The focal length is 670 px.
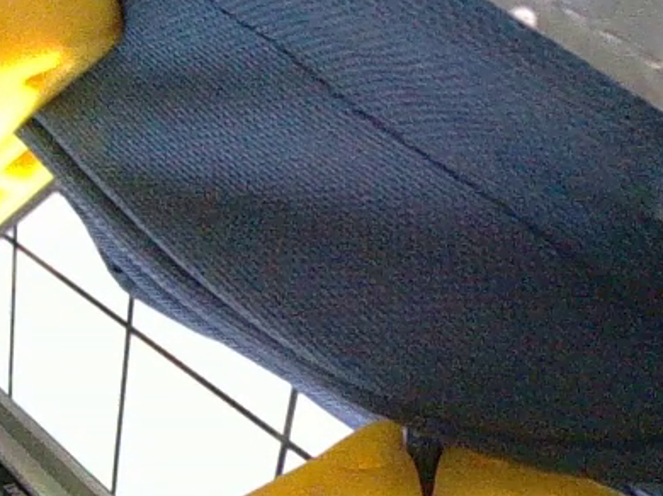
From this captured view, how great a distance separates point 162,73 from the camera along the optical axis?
9.3 cm

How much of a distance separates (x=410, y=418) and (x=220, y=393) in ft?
0.716

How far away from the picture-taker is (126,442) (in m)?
0.343

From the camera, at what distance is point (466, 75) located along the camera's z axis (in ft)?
0.223

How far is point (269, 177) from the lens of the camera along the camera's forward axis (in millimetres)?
85

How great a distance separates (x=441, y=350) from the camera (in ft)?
0.252

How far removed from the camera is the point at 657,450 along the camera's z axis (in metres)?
0.067

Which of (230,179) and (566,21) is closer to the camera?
(566,21)

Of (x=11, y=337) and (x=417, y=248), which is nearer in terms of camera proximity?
(x=417, y=248)

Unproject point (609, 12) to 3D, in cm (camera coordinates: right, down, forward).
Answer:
(2.6, -2.2, 5.8)

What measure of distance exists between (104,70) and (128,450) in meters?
0.282

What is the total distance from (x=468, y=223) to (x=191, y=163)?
39 mm

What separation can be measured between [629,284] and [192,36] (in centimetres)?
6.3

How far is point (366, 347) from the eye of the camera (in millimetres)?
80

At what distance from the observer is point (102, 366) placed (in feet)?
1.126

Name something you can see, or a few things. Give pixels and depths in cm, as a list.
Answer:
- bag [464,177]: 7.3 cm

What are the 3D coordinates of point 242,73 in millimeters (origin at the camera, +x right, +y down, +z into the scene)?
(-11, -22, 86)

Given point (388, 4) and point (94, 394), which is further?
point (94, 394)
